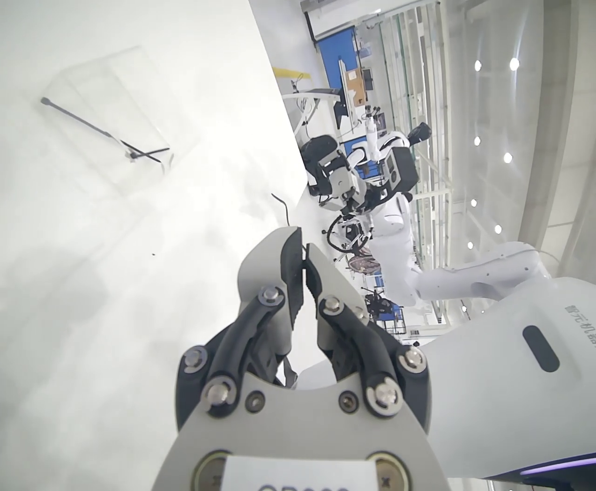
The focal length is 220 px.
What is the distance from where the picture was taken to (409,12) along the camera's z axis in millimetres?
4010

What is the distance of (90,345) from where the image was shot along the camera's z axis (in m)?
0.154

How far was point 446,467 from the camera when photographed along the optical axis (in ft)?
0.990

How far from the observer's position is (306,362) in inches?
82.24

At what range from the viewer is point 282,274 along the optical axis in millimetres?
101

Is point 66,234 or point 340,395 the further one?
point 66,234

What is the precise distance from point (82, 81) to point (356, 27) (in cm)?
619.7

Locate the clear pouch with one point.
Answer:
[107,84]

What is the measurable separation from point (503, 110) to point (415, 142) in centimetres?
314.8

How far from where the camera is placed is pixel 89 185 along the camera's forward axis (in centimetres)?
17.0

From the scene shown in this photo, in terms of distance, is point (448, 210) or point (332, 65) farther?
point (448, 210)

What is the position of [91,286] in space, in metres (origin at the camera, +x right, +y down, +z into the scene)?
(-0.162, 0.031, 0.161)

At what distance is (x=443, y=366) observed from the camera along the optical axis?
366 mm

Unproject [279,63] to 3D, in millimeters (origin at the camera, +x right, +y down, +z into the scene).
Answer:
(-291, -2204, 2597)

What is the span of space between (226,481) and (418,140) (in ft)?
9.861

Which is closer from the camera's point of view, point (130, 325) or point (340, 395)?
point (340, 395)

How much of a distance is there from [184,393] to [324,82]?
6127mm

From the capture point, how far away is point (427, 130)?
234.3 centimetres
